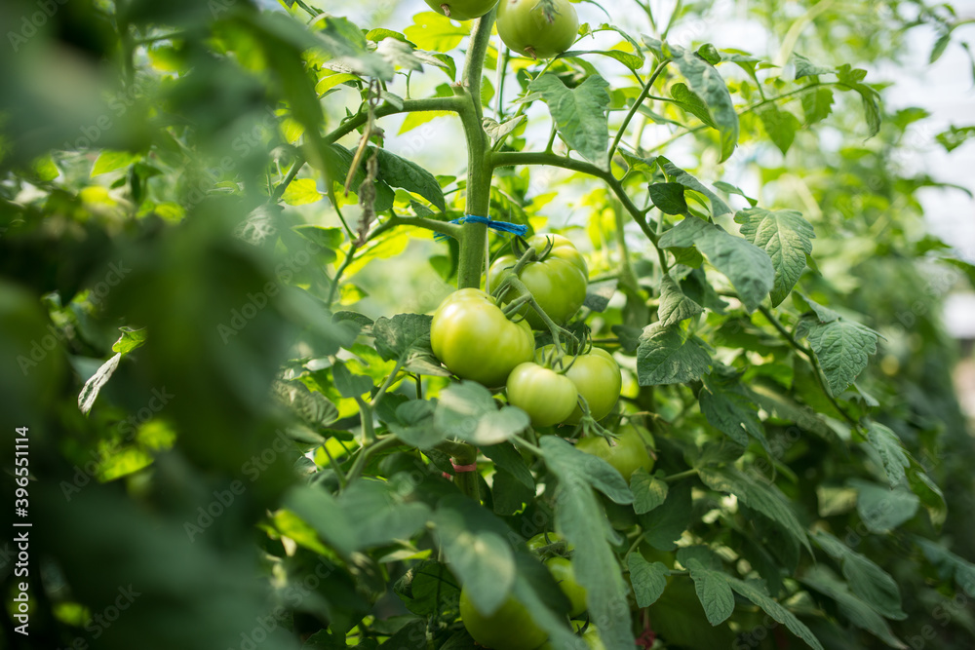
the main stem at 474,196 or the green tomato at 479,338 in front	green tomato
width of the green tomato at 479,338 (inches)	2.6
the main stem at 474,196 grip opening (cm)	1.5
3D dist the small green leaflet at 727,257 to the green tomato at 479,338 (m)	0.167
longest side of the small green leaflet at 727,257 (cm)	7.3
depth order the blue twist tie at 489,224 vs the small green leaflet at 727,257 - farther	blue twist tie
